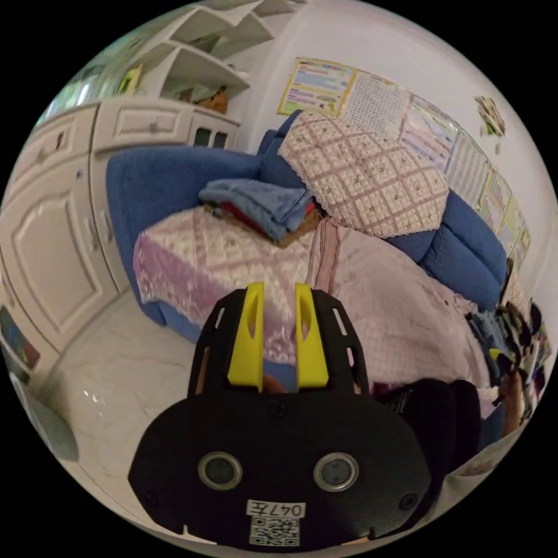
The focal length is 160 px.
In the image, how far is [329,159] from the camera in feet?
2.884

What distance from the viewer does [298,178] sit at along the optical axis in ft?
3.019

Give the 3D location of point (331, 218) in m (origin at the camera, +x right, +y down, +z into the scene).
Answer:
(0.328, -0.446, 1.039)

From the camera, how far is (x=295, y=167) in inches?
34.87

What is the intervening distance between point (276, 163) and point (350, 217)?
632 millimetres

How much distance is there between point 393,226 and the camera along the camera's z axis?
1020mm

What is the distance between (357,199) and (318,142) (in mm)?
474

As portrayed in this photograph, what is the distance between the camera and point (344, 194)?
98.9 centimetres

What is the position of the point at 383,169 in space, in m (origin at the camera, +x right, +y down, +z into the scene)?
(0.699, -0.796, 0.847)

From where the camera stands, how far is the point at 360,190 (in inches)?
37.82

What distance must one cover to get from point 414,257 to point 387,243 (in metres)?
0.283

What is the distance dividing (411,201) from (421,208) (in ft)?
0.326

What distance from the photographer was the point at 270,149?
2.738 ft

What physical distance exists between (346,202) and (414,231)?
22.98 inches

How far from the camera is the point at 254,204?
609 mm

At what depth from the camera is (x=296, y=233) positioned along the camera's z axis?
0.825m

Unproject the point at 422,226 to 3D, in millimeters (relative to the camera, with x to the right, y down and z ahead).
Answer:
(1069, -439, 934)

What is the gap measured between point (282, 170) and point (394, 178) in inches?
31.10
